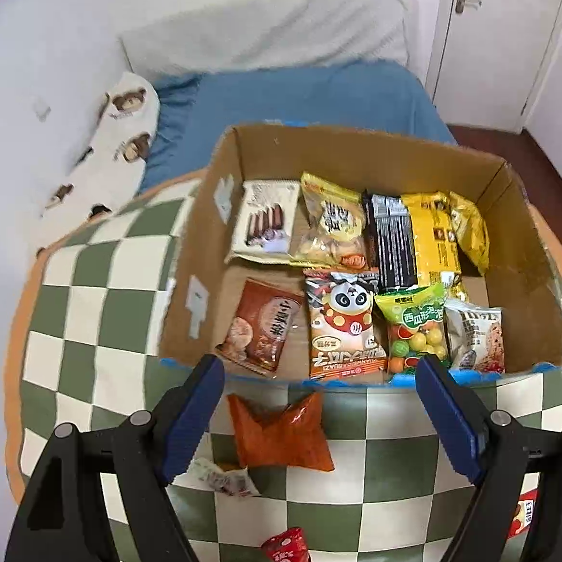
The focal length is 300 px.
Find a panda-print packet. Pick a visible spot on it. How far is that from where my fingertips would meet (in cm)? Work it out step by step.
Where the fingertips would meet: pixel (315, 352), depth ~ 13.1 cm
Panda-print packet: pixel (344, 344), depth ~ 25.9 cm
Forward = object depth - fingertip depth = 25.9 - 13.1 = 12.8 cm
Right of the fingertips ~ 2.5 cm
Down from the fingertips ~ 2.7 cm
Straight-line distance = sqrt(forward**2 + right**2 + down**2) = sqrt(12.8**2 + 2.5**2 + 2.7**2) = 13.3 cm
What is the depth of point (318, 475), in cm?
23.7
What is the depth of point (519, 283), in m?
0.263
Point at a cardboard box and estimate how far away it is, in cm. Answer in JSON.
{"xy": [354, 158], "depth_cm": 30.6}
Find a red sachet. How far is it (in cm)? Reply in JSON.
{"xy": [290, 437], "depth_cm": 22.4}
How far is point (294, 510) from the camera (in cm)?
22.3
